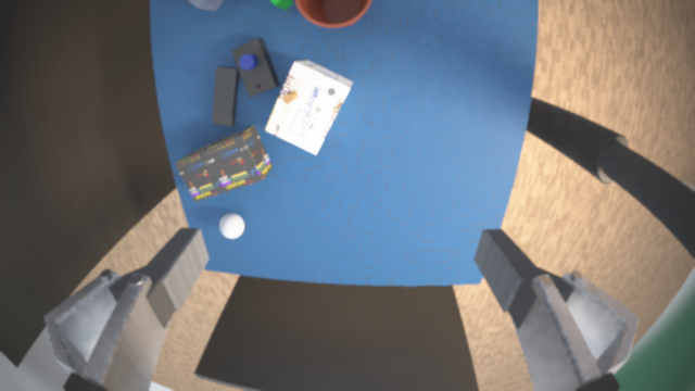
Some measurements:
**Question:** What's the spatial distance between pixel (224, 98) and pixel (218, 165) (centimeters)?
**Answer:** Approx. 8.9cm.

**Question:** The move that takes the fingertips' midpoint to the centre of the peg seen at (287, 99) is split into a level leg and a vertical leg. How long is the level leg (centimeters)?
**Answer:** Approx. 7.2cm.

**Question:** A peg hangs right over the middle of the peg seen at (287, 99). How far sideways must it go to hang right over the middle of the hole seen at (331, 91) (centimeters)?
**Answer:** Approx. 3.9cm.

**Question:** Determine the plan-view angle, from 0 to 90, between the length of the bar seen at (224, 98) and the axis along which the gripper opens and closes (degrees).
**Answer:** Approx. 79 degrees.

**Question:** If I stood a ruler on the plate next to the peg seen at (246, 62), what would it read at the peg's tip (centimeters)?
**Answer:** Approx. 1.3cm.

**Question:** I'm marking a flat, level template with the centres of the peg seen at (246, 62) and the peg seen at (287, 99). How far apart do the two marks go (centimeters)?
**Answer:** Approx. 7.5cm.

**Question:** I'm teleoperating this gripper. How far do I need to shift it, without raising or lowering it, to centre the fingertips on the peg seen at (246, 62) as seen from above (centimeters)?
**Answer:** Approx. 14.7cm.

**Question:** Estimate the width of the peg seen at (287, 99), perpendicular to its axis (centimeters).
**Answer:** Approx. 1.0cm.

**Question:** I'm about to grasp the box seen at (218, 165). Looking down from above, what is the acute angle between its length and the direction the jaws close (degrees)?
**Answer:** Approx. 19 degrees.

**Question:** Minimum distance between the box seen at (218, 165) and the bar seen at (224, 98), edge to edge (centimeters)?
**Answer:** Approx. 1.2cm.

